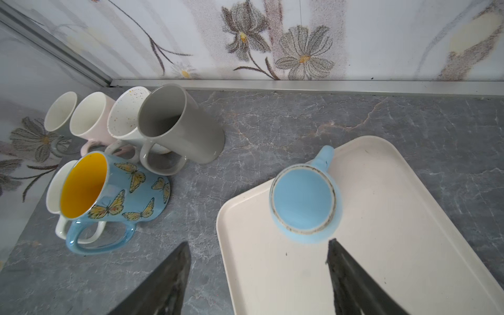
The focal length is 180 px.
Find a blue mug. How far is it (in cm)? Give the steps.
Location: (303, 201)
Endpoints: (269, 202), (339, 191)
Apparent size = sqrt((339 - 269)^2 + (202 - 191)^2) = 71 px
Real size ≈ 6.2 cm
Depth = focal length * real size / apparent size = 180 * 6.2 / 71 = 15.7 cm
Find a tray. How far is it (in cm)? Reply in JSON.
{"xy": [409, 245], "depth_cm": 20.5}
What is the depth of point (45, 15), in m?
0.381
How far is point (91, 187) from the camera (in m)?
0.265
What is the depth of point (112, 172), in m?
0.239
